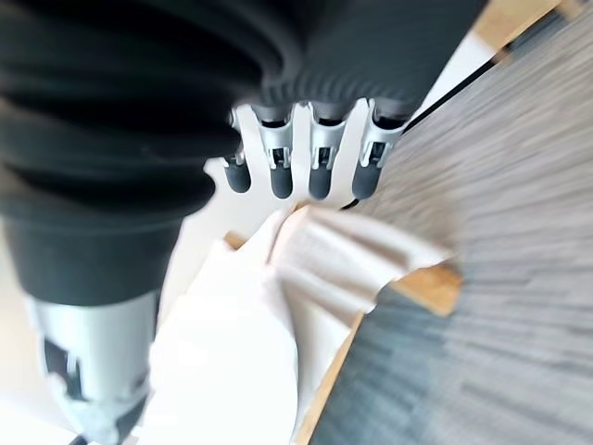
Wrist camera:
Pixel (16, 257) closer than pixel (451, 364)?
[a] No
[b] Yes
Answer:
b
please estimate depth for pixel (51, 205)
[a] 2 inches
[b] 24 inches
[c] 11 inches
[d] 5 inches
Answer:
a
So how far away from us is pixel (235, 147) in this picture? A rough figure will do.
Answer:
3 inches
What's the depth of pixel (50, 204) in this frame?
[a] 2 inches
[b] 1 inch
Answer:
a
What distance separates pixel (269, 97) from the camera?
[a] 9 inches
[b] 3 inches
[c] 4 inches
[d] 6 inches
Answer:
b
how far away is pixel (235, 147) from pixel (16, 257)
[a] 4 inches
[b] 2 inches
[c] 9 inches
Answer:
b
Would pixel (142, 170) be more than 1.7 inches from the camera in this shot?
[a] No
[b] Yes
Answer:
b
